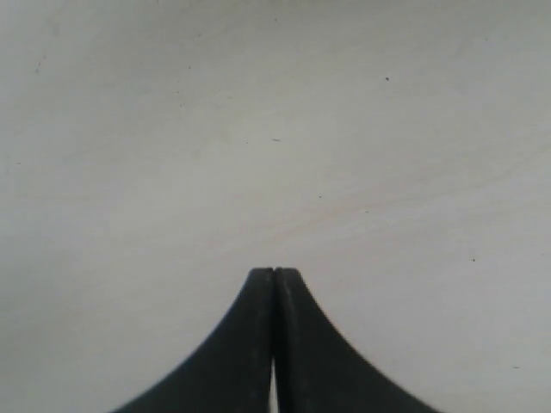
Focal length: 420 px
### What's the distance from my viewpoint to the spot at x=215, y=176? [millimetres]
About 258 mm.

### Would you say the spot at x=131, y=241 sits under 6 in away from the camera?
Nope.

